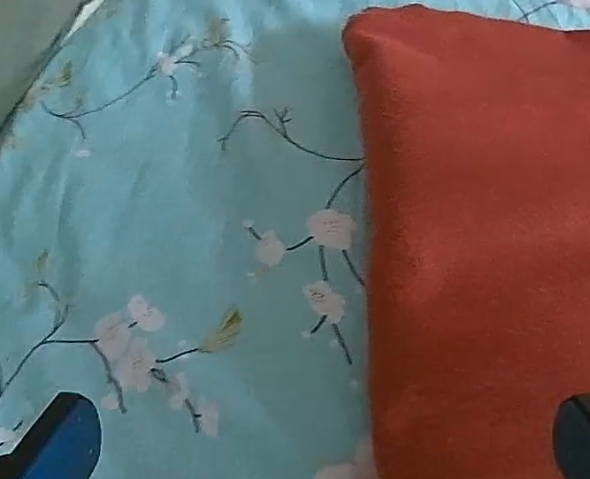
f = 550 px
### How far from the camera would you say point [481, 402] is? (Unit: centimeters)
About 18.9cm.

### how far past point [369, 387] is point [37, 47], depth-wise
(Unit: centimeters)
About 25.1cm.

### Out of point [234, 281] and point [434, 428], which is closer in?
Point [434, 428].

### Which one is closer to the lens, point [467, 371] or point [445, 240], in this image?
Point [467, 371].

